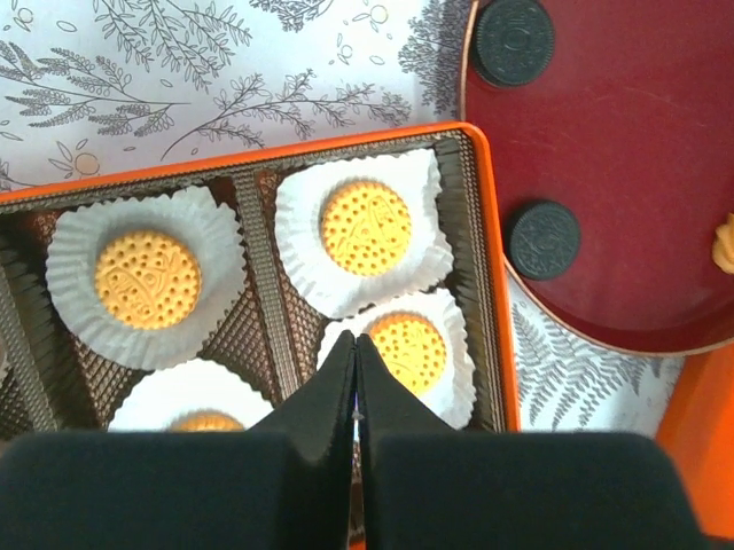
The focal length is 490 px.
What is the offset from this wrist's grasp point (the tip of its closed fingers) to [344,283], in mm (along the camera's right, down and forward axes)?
(-9, -16, 117)

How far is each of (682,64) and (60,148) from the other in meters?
0.353

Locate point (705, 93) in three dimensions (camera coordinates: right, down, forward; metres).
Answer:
(0.213, -0.114, 0.309)

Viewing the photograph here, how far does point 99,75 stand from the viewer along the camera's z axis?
230 millimetres

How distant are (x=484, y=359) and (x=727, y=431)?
237mm

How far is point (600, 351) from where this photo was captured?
1.060 ft

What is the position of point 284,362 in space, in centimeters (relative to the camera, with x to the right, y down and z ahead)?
(-4.3, 4.6, 26.0)

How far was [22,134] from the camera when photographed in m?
0.226

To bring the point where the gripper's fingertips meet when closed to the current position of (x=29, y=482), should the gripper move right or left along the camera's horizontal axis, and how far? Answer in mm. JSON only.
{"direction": "left", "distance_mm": 19}

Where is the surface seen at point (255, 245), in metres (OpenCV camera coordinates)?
(-0.055, -0.014, 0.244)

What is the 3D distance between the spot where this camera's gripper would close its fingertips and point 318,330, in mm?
117

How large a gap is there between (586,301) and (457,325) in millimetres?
97

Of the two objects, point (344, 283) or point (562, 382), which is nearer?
point (344, 283)

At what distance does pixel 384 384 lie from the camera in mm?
104

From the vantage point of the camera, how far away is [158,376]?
0.796ft

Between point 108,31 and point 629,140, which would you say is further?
point 629,140

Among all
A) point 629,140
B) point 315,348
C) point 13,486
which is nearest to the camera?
point 13,486

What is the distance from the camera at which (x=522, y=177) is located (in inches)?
11.28

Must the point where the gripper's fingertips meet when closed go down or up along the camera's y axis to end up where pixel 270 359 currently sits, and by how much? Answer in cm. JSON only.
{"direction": "down", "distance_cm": 2.4}

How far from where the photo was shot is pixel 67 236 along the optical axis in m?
0.222

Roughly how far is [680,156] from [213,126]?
0.283 metres

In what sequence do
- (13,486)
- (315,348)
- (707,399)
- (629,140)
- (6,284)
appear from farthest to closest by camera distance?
(707,399) → (629,140) → (315,348) → (6,284) → (13,486)

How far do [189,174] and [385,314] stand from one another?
0.401 feet

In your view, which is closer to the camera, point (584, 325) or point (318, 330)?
point (318, 330)

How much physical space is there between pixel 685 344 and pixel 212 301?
290 mm

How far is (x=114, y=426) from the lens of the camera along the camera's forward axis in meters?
0.242

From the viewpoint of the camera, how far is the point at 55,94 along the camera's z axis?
0.227 meters
